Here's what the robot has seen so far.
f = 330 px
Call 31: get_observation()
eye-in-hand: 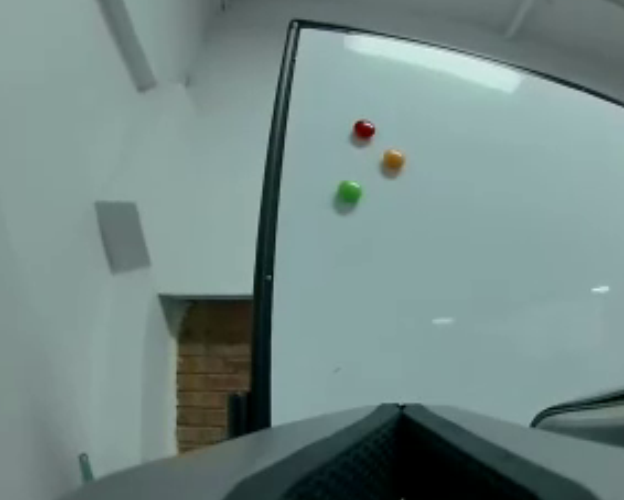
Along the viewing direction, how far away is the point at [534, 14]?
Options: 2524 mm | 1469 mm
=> 1469 mm
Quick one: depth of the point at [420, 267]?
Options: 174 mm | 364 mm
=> 364 mm
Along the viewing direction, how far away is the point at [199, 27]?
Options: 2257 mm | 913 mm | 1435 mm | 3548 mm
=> 1435 mm
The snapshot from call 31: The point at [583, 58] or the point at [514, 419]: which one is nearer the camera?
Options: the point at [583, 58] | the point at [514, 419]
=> the point at [514, 419]
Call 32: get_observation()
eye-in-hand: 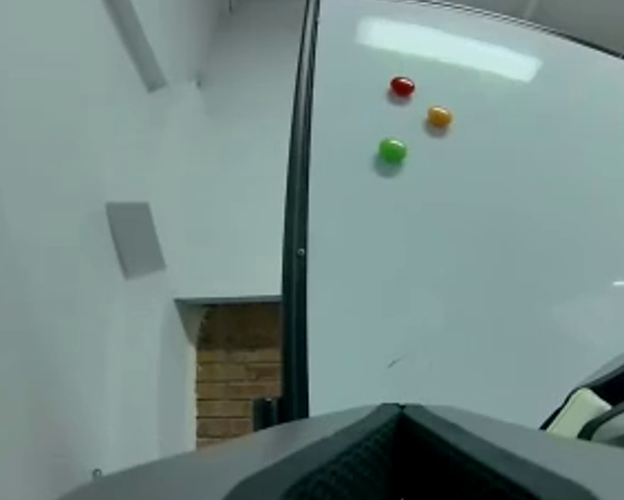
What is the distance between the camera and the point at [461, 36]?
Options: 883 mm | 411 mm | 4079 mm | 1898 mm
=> 411 mm
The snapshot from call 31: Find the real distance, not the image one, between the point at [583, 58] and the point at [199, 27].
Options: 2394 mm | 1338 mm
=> 2394 mm
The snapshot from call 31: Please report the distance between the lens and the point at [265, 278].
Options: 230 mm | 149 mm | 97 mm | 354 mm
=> 354 mm
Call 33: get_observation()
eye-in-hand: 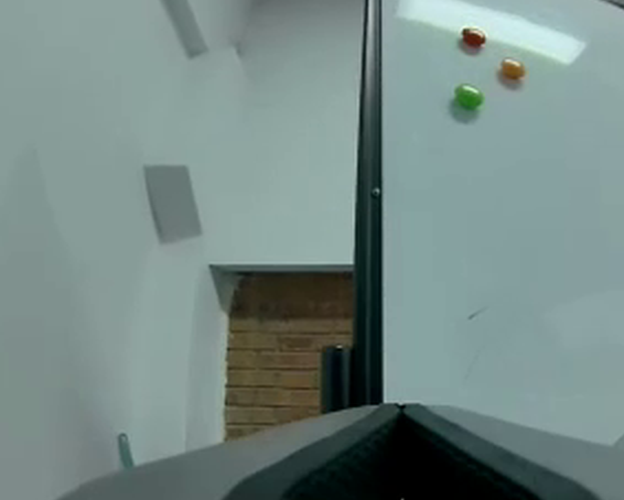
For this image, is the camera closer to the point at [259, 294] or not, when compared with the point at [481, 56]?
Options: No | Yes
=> No
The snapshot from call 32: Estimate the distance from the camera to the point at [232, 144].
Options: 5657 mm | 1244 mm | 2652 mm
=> 1244 mm
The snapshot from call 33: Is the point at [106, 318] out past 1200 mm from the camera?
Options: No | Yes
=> No
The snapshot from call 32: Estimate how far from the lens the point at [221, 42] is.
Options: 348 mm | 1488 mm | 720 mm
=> 1488 mm
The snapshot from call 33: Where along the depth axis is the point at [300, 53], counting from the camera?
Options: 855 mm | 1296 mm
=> 1296 mm
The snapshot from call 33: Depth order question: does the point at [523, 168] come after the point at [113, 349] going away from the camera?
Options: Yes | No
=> No
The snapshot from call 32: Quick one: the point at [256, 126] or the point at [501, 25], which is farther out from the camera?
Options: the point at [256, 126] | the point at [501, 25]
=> the point at [256, 126]
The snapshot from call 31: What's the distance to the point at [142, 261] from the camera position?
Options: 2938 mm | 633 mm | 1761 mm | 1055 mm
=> 1055 mm
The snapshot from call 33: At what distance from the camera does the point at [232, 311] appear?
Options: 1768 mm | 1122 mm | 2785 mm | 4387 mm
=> 1122 mm
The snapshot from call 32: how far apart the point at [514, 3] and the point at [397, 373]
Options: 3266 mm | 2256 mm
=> 2256 mm
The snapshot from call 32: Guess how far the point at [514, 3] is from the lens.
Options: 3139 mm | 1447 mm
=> 1447 mm
